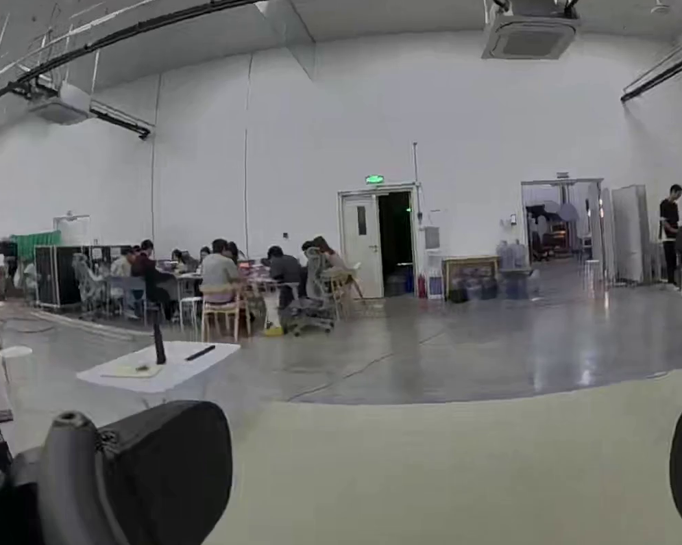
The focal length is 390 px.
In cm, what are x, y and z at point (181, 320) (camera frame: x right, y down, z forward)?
(-246.8, 76.9, 579.5)

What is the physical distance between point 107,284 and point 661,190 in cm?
1056.9

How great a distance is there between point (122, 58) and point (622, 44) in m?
11.072

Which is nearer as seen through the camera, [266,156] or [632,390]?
[632,390]

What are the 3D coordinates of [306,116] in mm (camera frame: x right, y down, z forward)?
(-783, -3043, 7393)

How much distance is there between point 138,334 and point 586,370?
5447 millimetres

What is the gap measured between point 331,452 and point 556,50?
4.665 meters

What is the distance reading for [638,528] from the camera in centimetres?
56.0

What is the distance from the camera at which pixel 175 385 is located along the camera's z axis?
3.986 ft

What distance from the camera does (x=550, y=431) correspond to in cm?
109.2

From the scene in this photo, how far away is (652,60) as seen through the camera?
5.536 meters

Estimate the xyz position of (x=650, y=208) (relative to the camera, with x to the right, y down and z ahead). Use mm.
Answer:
(6092, -1127, 5976)

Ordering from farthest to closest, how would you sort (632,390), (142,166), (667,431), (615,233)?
1. (142,166)
2. (615,233)
3. (632,390)
4. (667,431)

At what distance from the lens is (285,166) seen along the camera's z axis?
7577 mm

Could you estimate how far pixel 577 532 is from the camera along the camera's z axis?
630 mm

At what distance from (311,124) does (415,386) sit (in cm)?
592.1

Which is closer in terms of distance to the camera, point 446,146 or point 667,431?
point 667,431

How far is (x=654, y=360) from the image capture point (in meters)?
2.445

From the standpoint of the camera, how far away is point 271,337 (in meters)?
5.060

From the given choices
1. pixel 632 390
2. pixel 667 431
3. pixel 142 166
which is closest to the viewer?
pixel 667 431

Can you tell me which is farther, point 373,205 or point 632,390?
point 373,205

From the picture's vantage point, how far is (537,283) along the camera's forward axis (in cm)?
597.6

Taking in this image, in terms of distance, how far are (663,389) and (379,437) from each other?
42.97 inches
